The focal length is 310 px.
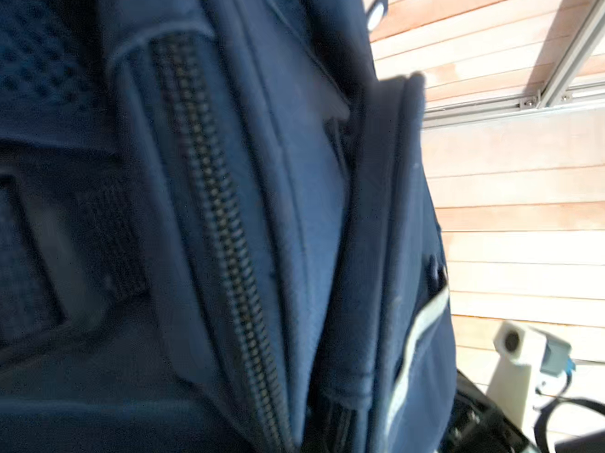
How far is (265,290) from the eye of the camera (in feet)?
0.22

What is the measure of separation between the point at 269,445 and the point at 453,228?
2.636 feet

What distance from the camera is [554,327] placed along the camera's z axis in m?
0.68

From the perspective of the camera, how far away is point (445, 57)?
0.63m

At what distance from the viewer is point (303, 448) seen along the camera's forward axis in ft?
0.23

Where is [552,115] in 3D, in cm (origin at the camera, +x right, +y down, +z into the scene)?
(55.4, -23.0, 73.6)

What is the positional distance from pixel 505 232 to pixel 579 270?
0.489 feet

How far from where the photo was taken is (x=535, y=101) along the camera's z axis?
28.23 inches

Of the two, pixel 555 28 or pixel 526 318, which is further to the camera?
pixel 526 318

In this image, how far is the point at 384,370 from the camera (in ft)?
0.25

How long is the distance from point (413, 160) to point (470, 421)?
0.963 feet

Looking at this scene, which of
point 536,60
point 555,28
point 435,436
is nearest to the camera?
point 435,436

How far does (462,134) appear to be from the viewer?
2.612 ft

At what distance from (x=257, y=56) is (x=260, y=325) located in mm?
50

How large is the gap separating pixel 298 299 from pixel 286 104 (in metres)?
0.04

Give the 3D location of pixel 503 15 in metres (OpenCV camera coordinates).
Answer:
(0.324, -0.319, 0.537)

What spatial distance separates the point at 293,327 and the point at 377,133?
5.2cm

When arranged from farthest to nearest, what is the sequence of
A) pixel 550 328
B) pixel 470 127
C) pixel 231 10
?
pixel 470 127, pixel 550 328, pixel 231 10

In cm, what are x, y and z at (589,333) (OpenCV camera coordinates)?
(58.6, 20.8, 66.3)

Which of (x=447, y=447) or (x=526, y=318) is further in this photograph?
(x=526, y=318)

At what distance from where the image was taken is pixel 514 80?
69.5cm

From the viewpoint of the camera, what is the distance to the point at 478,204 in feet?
2.51
